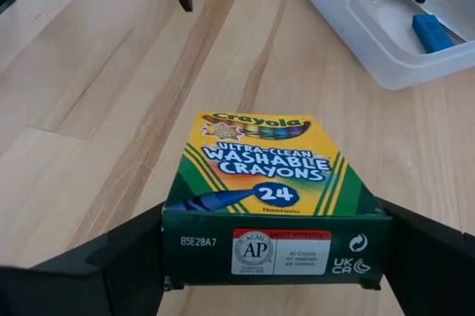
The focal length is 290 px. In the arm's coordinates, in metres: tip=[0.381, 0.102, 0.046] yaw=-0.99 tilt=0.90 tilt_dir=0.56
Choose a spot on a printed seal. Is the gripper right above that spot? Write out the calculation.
Printed seal: at (254, 250)
Going straight down, the gripper lands at: (271, 207)
Offset right in the picture ≈ -0.008 m
Offset up in the picture ≈ -0.021 m
Picture right, in the arm's axes = (cos(yaw), sin(yaw)) = (cos(-0.99), sin(-0.99)) = (0.549, -0.836)
Picture up, in the arm's axes = (-sin(yaw), cos(yaw)) = (0.836, 0.549)
Move = offset right × picture right + offset up × picture up = -0.008 × (0.549, -0.836) + (-0.021) × (0.836, 0.549) = (-0.022, -0.005) m
Target = tip + move = (0.381, 0.102) + (-0.022, -0.005) = (0.359, 0.097) m
Distance to move = √((-0.022)² + (-0.005)²) = 0.023 m
Lined up (within 0.02 m)? 0.023 ≥ 0.02, so no
